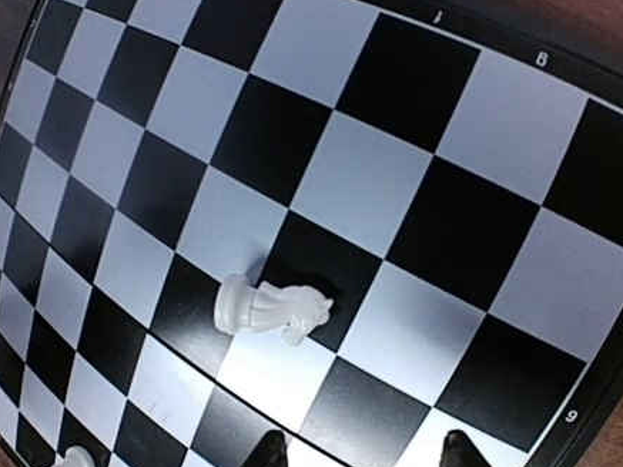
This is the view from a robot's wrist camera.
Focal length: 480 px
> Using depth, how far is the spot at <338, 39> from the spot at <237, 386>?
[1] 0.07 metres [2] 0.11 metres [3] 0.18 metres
2
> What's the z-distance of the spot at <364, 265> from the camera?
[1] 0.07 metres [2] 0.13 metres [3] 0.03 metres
2
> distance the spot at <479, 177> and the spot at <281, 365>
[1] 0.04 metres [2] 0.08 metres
2
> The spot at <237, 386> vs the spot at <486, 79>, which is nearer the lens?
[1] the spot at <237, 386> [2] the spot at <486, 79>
2
